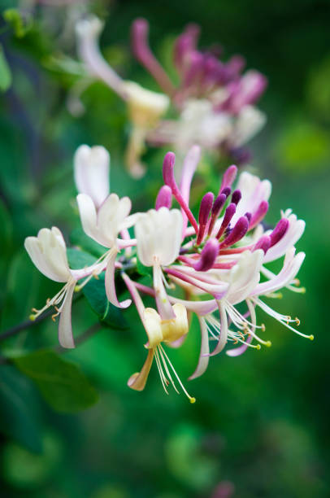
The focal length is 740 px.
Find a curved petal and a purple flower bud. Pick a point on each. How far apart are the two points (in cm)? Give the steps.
Curved petal: at (67, 320), depth ~ 18.9 cm
Purple flower bud: at (175, 187), depth ~ 19.7 cm
Gap across the image ~ 4.4 cm
Depth gap = 19.7 - 18.9 = 0.8 cm
Total distance = sqrt(gap across the image**2 + depth gap**2) = sqrt(4.4**2 + 0.8**2) = 4.5 cm
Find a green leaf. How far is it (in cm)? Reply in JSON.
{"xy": [58, 381], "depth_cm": 22.0}
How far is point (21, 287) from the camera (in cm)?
25.1
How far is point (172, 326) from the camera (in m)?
0.18
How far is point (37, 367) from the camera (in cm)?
21.9
